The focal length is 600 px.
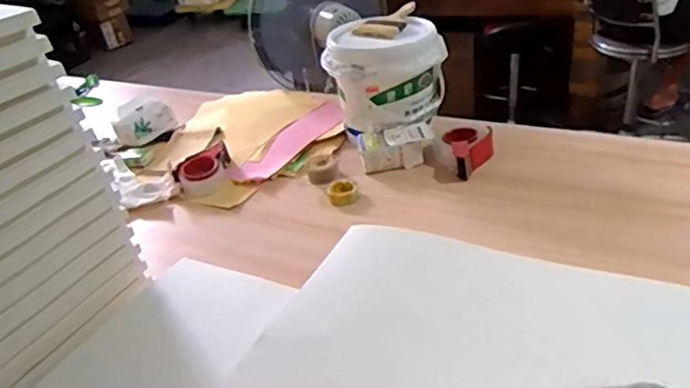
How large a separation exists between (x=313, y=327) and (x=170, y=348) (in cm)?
39.9

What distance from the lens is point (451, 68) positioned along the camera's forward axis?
9.347 ft

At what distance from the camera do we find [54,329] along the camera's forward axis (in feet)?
2.571

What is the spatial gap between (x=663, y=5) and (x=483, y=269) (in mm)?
1959

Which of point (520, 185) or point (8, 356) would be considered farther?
point (520, 185)

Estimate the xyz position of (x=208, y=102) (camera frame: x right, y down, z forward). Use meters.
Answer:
(-0.369, -0.249, 1.614)

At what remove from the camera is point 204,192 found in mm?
1280

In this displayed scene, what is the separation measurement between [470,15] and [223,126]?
1514 millimetres

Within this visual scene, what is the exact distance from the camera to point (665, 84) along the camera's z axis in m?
2.367

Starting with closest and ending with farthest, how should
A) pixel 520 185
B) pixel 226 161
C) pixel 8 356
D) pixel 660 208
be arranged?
pixel 8 356 < pixel 660 208 < pixel 520 185 < pixel 226 161

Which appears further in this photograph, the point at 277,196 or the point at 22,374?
the point at 277,196

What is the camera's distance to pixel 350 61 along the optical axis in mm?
1264

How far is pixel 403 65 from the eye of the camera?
4.122 ft

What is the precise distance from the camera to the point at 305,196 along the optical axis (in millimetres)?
1247

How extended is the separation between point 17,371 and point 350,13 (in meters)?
1.141

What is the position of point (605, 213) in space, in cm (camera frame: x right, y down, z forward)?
(49.4, 3.7, 112.8)

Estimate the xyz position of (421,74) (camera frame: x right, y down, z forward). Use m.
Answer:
(0.164, -0.257, 1.279)

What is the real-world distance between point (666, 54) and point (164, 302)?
2.128 m

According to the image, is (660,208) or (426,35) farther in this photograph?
(426,35)

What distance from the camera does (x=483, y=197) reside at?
47.60 inches

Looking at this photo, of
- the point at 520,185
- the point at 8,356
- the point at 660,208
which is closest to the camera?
the point at 8,356

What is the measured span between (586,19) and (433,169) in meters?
1.557

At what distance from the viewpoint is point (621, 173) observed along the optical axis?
1197mm
